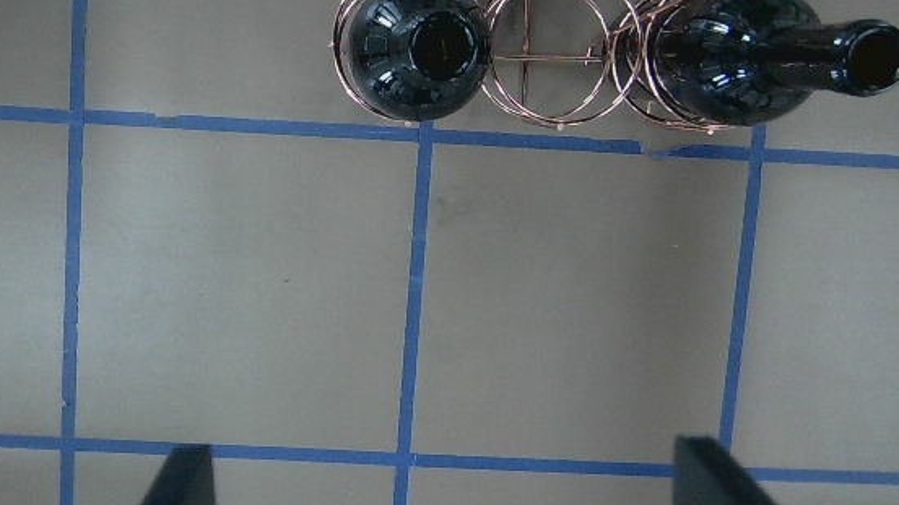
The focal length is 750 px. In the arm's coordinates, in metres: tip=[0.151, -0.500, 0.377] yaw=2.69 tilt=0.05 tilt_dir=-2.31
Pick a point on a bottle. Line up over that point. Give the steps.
Bottle: at (420, 38)
Going straight down, the gripper lands at: (393, 241)
Gap right in the picture ≈ 0.004 m
Gap up in the picture ≈ 0.105 m
Picture right, in the arm's axes = (cos(yaw), sin(yaw)) = (cos(2.69), sin(2.69)) = (-0.900, 0.436)
Picture up, in the arm's axes = (-sin(yaw), cos(yaw)) = (-0.436, -0.900)
Move = gap right × picture right + gap up × picture up = 0.004 × (-0.900, 0.436) + 0.105 × (-0.436, -0.900) = (-0.049, -0.093) m
Target = tip + move = (0.151, -0.500) + (-0.049, -0.093) = (0.102, -0.593) m
Length of the move = √((-0.049)² + (-0.093)²) = 0.105 m
Lined up before the move (within 0.02 m)? 0.105 ≥ 0.02, so no
